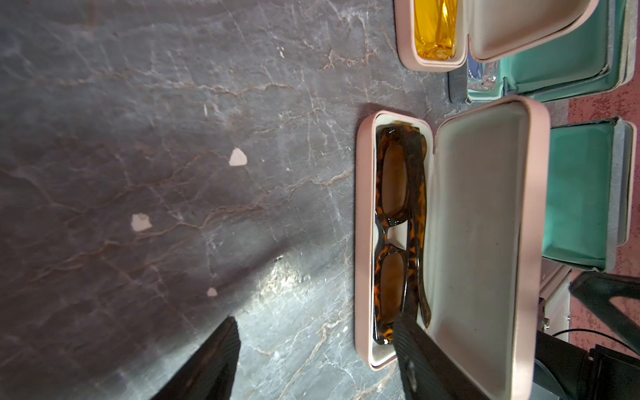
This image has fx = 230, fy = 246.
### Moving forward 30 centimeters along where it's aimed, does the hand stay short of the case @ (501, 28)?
No

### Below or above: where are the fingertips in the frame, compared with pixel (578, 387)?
Above

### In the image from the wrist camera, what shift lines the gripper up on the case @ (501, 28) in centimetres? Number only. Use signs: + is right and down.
13.9, -11.9

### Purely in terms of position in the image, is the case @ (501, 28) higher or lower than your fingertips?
Higher

